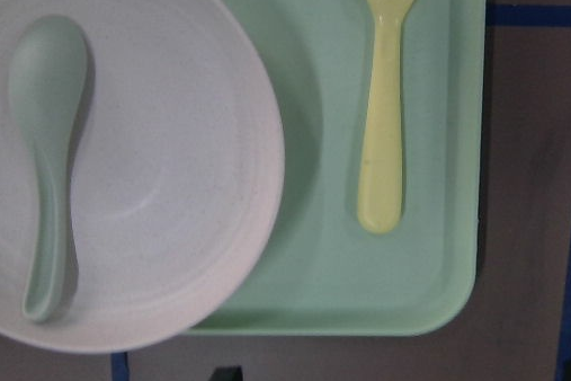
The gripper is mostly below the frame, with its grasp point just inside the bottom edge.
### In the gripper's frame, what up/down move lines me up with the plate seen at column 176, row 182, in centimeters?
up 4.9 cm

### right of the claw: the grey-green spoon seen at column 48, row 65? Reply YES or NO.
NO

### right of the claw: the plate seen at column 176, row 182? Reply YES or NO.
NO

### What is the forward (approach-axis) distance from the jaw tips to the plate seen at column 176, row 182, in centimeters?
10.9 cm

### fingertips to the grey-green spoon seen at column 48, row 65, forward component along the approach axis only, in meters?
0.095 m

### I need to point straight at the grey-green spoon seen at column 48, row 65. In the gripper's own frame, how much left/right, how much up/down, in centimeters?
left 15.9 cm, up 10.5 cm

